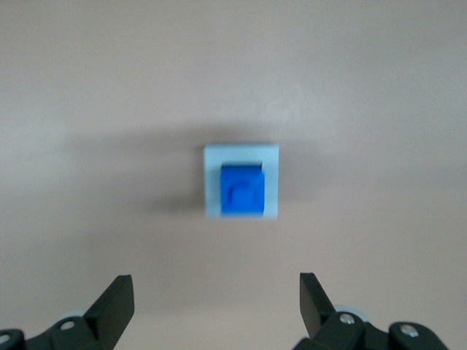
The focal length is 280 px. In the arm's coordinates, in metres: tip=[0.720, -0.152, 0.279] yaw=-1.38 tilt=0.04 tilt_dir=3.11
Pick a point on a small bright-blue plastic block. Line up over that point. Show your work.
Small bright-blue plastic block: pixel (242, 181)
Where the gripper would land: (230, 198)
Offset right in the picture ~ 0.015 m
Offset up in the picture ~ 0.018 m
Picture right, in the arm's axes = (cos(yaw), sin(yaw)) = (cos(-1.38), sin(-1.38)) = (0.190, -0.982)
Picture up, in the arm's axes = (-sin(yaw), cos(yaw)) = (0.982, 0.190)
Move = offset right * picture right + offset up * picture up = 0.015 * (0.190, -0.982) + 0.018 * (0.982, 0.190) = (0.021, -0.011) m
New position = tip + move = (0.720, -0.152) + (0.021, -0.011) = (0.741, -0.163) m
Distance to move = sqrt(0.021**2 + (-0.011)**2) = 0.024 m
Lined up to begin with (within 0.02 m)? 0.024 >= 0.02, so no
